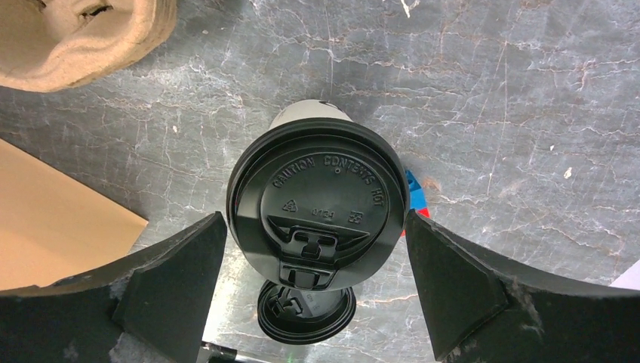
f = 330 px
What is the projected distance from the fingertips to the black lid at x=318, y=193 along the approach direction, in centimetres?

0.7

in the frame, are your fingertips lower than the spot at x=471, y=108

yes

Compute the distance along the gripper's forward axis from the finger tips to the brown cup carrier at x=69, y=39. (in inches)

2.7

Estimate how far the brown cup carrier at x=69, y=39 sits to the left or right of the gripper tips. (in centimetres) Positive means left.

11.7

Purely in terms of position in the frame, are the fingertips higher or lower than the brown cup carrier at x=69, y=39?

lower

